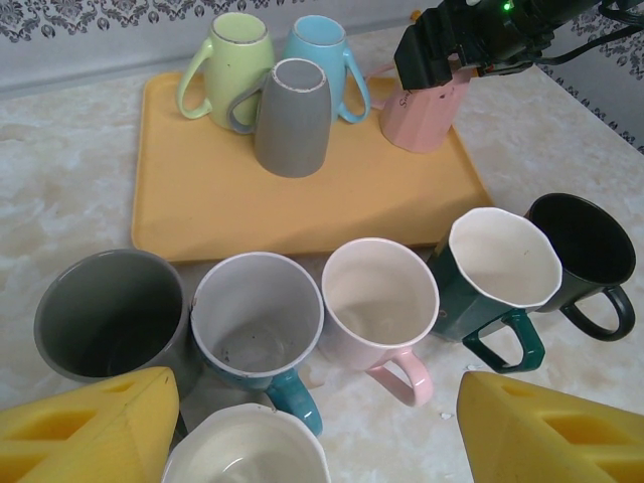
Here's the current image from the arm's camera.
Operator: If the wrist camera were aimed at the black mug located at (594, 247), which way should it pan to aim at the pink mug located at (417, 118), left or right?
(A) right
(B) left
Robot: B
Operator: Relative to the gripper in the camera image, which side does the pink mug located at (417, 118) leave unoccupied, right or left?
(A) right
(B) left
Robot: B
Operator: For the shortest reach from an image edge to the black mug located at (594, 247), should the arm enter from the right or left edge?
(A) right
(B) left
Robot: A
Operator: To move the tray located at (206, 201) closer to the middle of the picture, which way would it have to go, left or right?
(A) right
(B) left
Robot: A
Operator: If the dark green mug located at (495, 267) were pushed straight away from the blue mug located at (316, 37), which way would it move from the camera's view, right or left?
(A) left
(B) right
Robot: B
